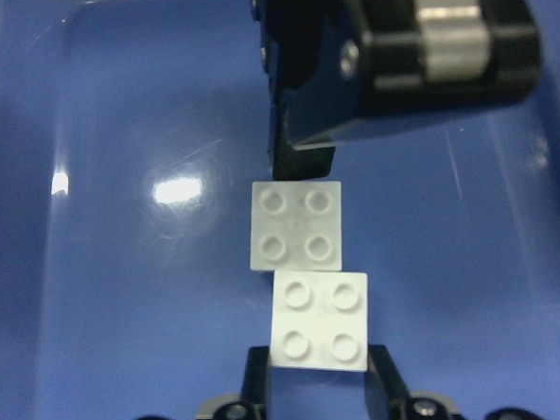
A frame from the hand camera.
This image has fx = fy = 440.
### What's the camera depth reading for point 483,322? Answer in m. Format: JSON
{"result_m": 0.159}

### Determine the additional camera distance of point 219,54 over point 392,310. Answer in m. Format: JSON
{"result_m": 0.037}

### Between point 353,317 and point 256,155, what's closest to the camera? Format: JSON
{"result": "point 353,317"}

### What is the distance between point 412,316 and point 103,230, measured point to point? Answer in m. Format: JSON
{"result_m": 0.128}

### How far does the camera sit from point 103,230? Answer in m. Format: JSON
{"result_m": 0.183}

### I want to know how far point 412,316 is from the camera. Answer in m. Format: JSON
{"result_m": 0.162}

